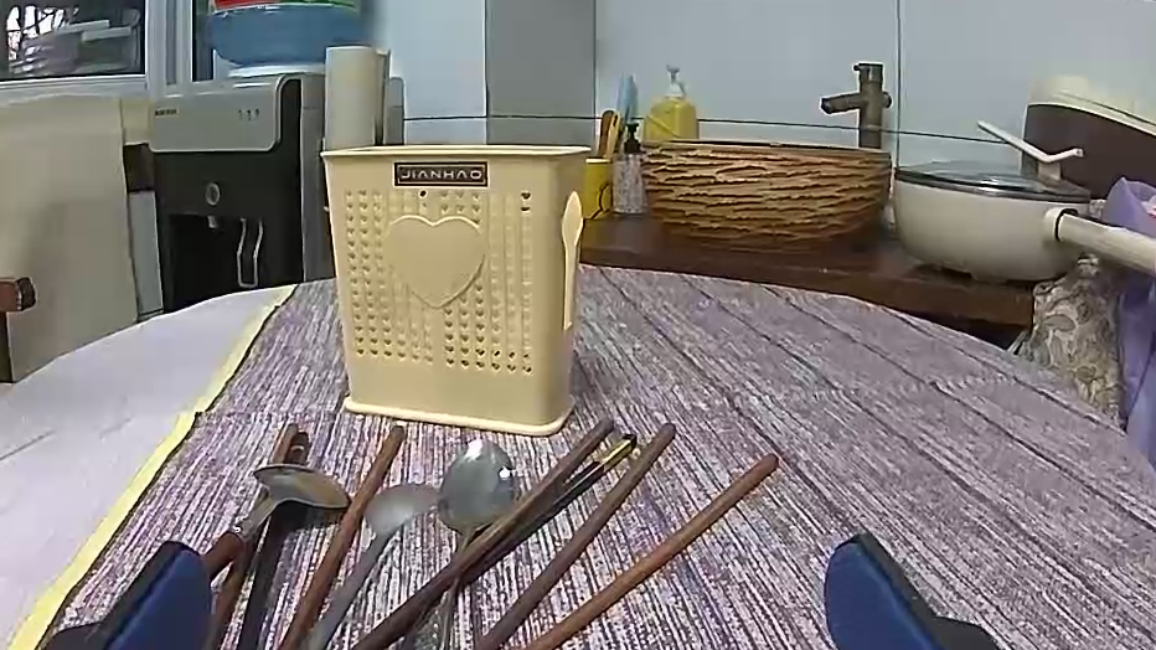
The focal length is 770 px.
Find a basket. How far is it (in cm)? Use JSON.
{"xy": [453, 243], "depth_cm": 40.4}
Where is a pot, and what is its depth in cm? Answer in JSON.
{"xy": [956, 215], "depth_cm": 79.5}
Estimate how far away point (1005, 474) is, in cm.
34.6
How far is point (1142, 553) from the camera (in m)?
0.251
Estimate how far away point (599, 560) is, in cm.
29.8
